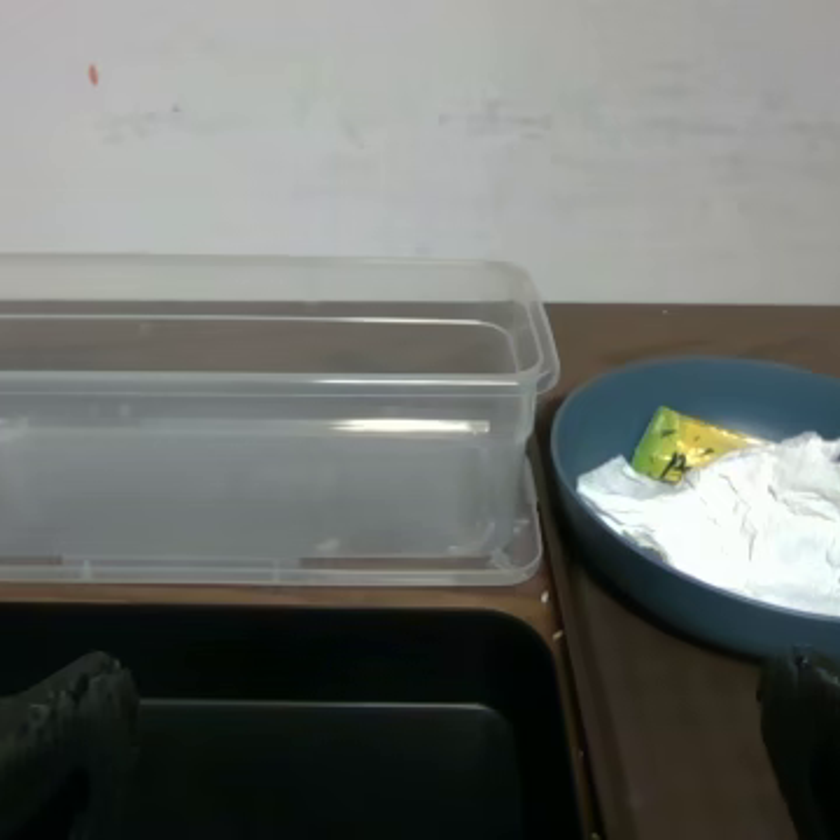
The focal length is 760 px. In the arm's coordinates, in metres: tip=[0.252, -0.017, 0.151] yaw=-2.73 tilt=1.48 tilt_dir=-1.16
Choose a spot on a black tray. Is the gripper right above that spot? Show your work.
Black tray: at (348, 724)
Going straight down, the gripper lands: below the picture
Offset right in the picture ≈ -0.026 m
Offset up in the picture ≈ 0.115 m
Picture right, in the arm's axes = (cos(yaw), sin(yaw)) = (cos(-2.73), sin(-2.73)) = (-0.916, -0.400)
Picture up, in the arm's axes = (-sin(yaw), cos(yaw)) = (0.400, -0.916)
Move = offset right × picture right + offset up × picture up = -0.026 × (-0.916, -0.400) + 0.115 × (0.400, -0.916) = (0.070, -0.095) m
Goal = tip + move = (0.252, -0.017) + (0.070, -0.095) = (0.322, -0.112) m
Distance to move = √(0.070² + (-0.095)²) = 0.118 m
Lined up (within 0.02 m)? 0.118 ≥ 0.02, so no
